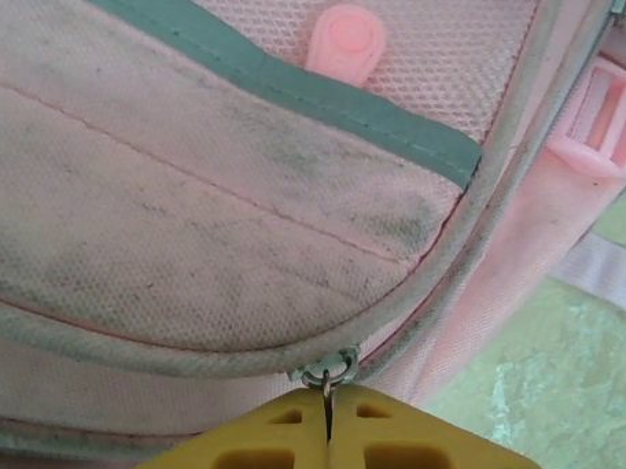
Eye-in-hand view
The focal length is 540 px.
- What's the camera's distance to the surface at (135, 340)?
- It's 0.082 metres away.
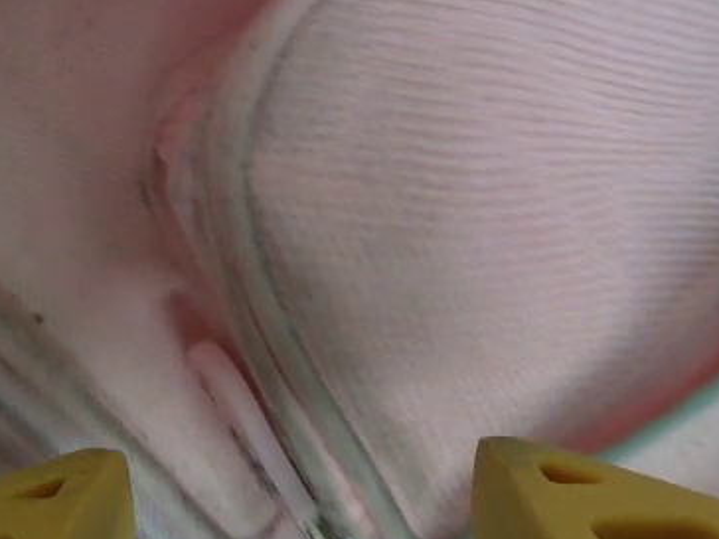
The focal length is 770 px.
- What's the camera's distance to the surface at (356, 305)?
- It's 0.112 metres away.
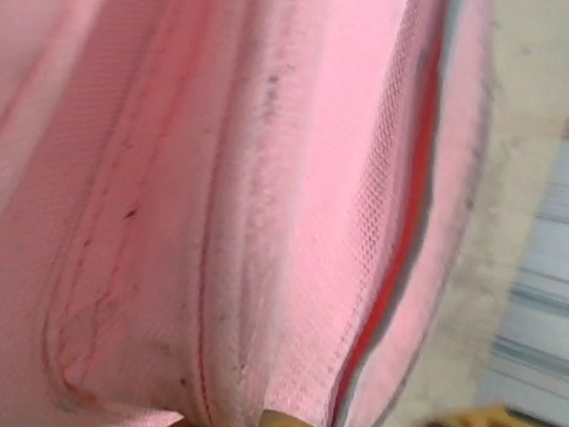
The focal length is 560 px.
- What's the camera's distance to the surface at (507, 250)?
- It's 0.643 metres away.
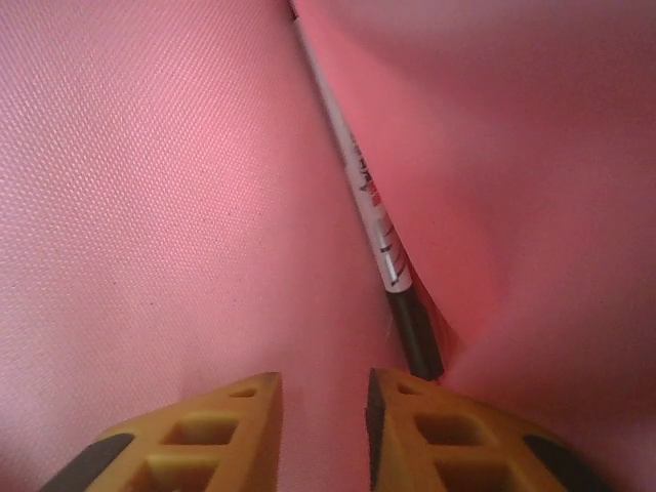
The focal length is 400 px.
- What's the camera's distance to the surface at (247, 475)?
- It's 0.056 metres away.
